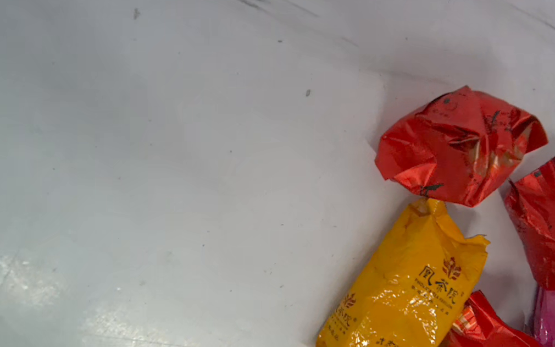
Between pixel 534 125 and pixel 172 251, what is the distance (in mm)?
177

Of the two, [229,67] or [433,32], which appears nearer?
[229,67]

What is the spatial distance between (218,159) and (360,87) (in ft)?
0.253

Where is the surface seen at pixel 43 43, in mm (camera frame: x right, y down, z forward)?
(-82, -43, 150)

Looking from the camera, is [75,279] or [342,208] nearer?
[75,279]

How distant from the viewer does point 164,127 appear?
0.164 metres

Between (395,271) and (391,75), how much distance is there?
0.309 feet

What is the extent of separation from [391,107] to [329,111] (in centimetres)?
3.5

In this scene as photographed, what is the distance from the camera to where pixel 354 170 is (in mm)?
191

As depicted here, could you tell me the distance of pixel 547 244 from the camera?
197 millimetres

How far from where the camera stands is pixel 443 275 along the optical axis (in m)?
0.178

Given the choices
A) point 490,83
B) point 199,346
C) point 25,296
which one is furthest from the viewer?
point 490,83

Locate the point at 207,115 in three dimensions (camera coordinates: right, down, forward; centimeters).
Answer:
(-2.8, -2.3, 16.8)

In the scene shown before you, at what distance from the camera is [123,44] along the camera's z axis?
6.16 inches

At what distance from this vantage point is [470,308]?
0.653 feet

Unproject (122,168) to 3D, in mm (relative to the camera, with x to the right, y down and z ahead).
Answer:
(-61, -1, 163)

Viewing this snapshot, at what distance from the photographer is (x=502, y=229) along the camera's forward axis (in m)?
0.227

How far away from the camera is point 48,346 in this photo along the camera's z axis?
0.542 feet

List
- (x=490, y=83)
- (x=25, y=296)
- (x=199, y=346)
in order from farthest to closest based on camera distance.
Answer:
(x=490, y=83), (x=199, y=346), (x=25, y=296)

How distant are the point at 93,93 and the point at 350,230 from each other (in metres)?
0.130

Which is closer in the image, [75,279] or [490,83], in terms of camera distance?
[75,279]

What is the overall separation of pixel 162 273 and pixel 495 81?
206mm

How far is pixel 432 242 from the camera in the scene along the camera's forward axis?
0.586 feet
